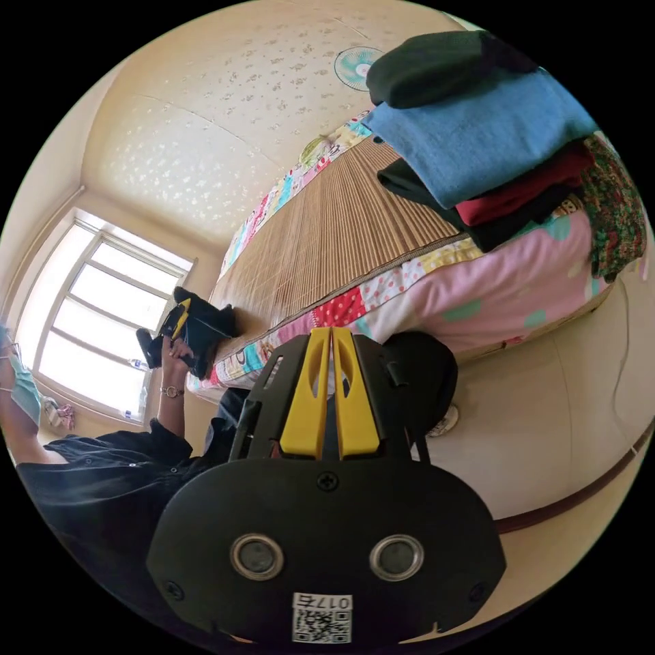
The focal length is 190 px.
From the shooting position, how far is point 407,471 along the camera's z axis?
4.6 cm

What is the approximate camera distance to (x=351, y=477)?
0.149 ft

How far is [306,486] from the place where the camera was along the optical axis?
0.043 metres

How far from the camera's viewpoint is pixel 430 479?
42mm

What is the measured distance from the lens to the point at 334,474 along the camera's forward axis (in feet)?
0.152

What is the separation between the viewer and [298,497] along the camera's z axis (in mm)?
40

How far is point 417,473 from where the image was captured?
0.146 feet

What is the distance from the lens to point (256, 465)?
47mm

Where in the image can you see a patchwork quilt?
(477, 300)
